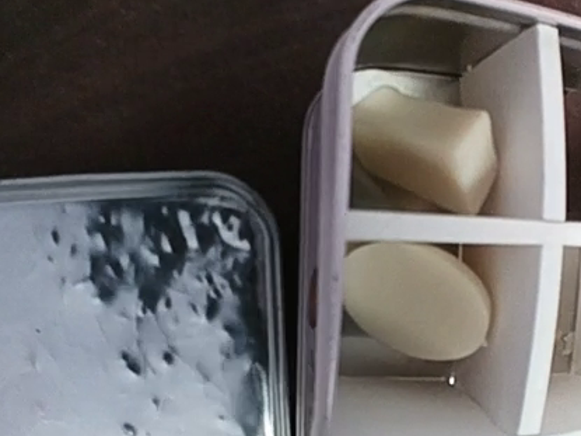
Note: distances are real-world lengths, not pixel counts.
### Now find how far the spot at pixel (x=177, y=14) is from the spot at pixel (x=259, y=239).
8.1 centimetres.

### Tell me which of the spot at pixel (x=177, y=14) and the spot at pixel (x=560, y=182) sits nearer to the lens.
The spot at pixel (x=560, y=182).

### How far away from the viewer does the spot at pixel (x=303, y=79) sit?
14.5 centimetres.

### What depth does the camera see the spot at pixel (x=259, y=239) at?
14.3 centimetres.

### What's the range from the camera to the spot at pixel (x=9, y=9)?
14.8 centimetres.

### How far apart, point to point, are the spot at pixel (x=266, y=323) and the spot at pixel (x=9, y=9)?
15.2 centimetres.

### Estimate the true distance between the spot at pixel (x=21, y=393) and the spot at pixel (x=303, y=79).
14.8 centimetres.

